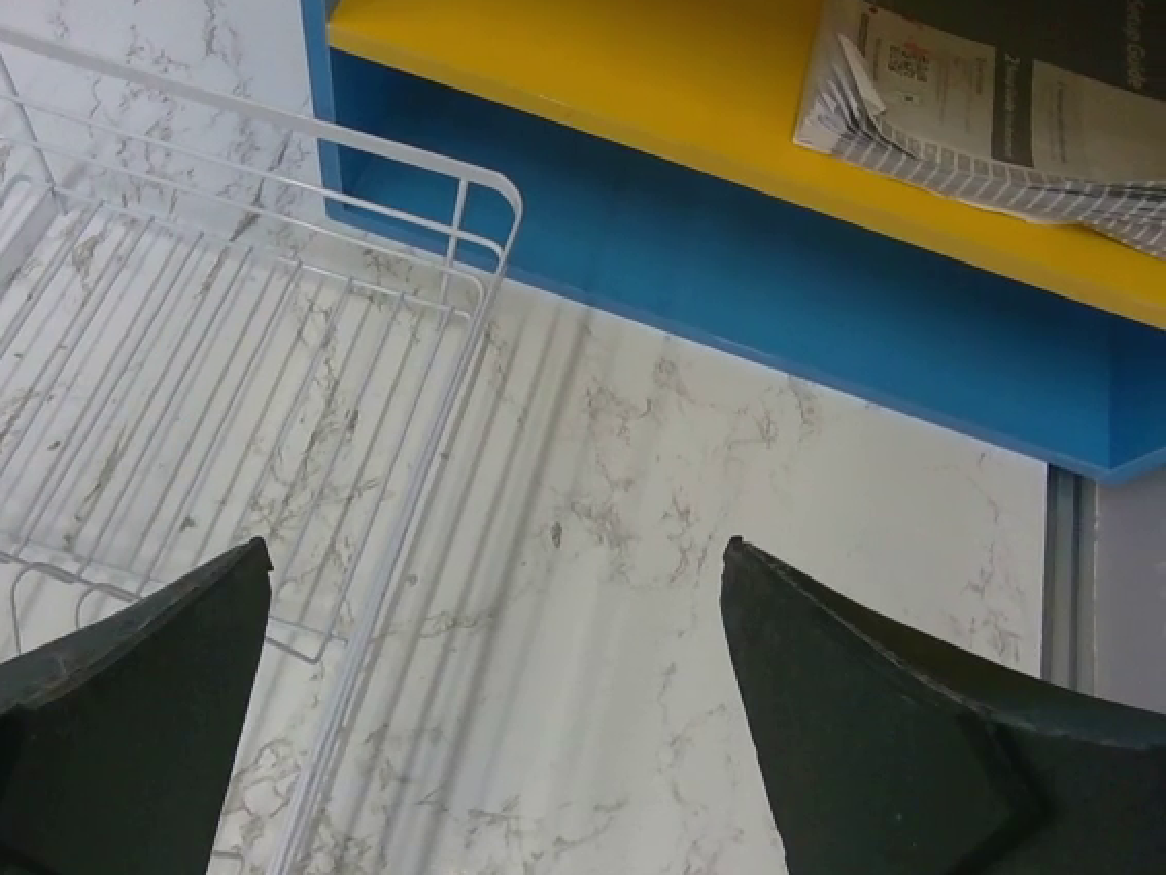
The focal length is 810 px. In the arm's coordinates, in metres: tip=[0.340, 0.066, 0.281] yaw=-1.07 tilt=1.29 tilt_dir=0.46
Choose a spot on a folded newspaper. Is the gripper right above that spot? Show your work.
Folded newspaper: pixel (1004, 101)
Going straight down, the gripper lands at: (435, 721)
Error right in the picture ≈ 0.257 m
Error up in the picture ≈ 0.263 m
Picture right, in the arm's axes = (cos(yaw), sin(yaw)) = (cos(-1.07), sin(-1.07)) = (0.480, -0.877)
Picture up, in the arm's axes = (-sin(yaw), cos(yaw)) = (0.877, 0.480)
Move = error right × picture right + error up × picture up = 0.257 × (0.480, -0.877) + 0.263 × (0.877, 0.480) = (0.354, -0.099) m
Goal = tip + move = (0.340, 0.066) + (0.354, -0.099) = (0.694, -0.033) m
Distance to move = √(0.354² + (-0.099)²) = 0.368 m
Lined up (within 0.02 m)? 0.368 ≥ 0.02, so no
